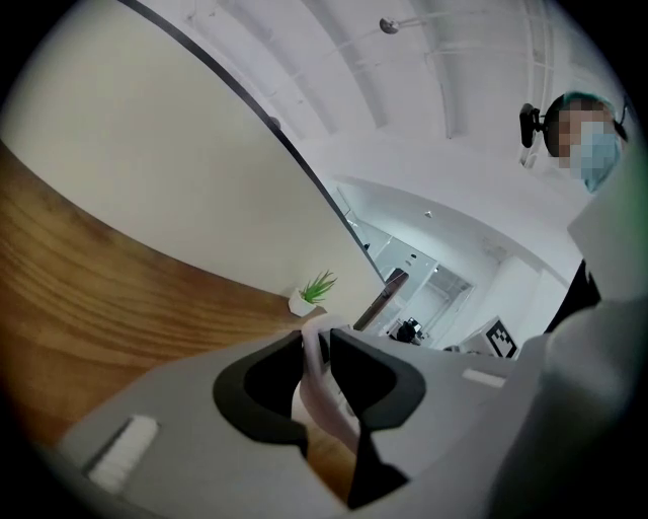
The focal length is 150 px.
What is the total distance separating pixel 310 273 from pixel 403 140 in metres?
3.065

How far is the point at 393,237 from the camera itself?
355.6 cm

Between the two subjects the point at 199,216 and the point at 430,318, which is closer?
the point at 199,216

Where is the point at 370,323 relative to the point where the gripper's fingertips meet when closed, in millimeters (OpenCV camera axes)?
(497, 644, 1397)

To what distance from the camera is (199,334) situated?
0.138 meters

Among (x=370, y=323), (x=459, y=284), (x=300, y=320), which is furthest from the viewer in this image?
(x=459, y=284)

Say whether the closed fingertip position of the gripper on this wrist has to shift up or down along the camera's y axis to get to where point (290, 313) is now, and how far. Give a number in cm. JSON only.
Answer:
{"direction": "down", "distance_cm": 7.7}

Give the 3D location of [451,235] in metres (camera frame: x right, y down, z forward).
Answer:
(2.761, -0.482, 2.698)

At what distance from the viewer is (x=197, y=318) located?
15.3 centimetres

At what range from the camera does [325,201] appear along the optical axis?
0.325 meters

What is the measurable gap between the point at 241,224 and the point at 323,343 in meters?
0.229

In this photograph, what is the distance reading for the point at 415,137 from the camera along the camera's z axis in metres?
1.977

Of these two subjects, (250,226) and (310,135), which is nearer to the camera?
(250,226)

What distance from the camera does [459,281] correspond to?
2801mm

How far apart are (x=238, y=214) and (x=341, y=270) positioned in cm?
35.9

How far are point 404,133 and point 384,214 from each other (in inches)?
77.01

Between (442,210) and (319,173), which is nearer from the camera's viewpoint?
(442,210)

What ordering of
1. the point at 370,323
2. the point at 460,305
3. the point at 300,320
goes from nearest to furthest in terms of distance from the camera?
the point at 300,320, the point at 370,323, the point at 460,305

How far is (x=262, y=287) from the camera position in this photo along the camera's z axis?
1.103 ft

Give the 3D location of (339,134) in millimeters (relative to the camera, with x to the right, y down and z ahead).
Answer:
(436, -3117, 3219)

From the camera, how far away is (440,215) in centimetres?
160.6

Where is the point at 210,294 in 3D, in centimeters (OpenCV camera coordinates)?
(-17.4, 5.6, 20.3)

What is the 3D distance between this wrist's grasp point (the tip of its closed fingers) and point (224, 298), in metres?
0.203

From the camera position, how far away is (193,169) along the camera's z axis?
15.6cm

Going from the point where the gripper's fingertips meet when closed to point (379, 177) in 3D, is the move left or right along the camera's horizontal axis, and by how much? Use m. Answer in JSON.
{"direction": "right", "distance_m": 0.867}

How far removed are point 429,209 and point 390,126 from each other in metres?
2.167

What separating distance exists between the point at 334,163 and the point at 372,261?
117.77 inches
